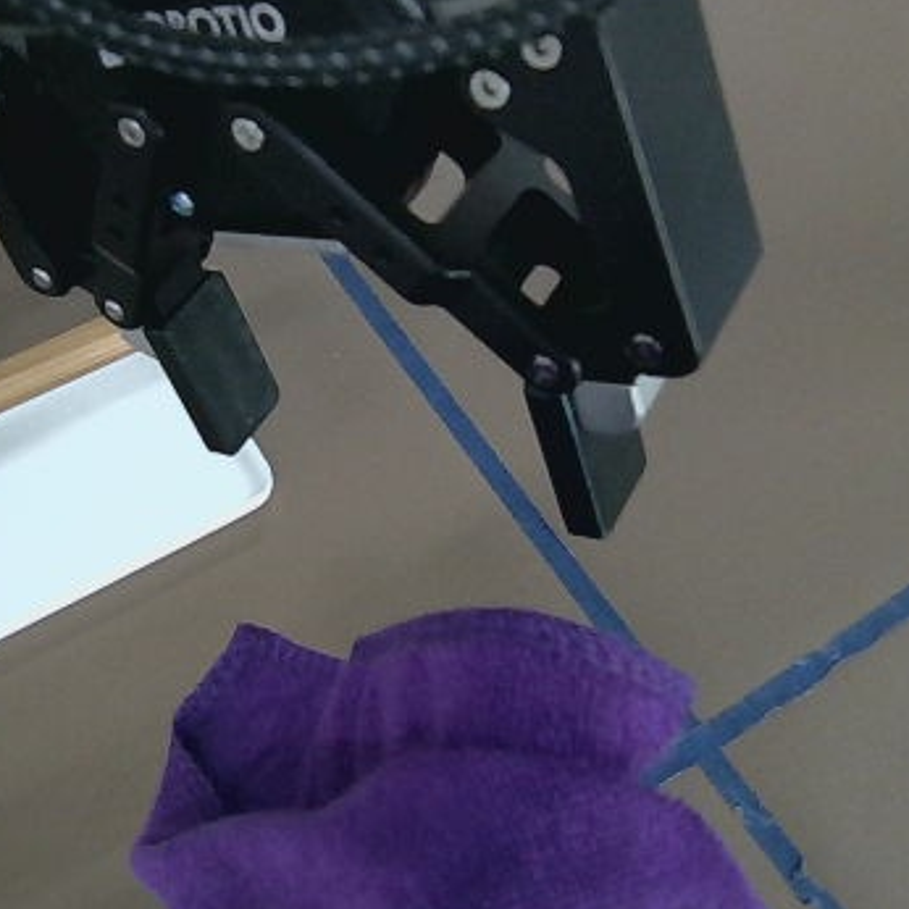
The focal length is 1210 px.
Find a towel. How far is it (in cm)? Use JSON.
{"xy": [450, 865], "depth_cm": 14.3}
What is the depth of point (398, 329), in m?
0.52
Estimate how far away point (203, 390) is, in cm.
23.9
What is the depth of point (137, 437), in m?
0.49
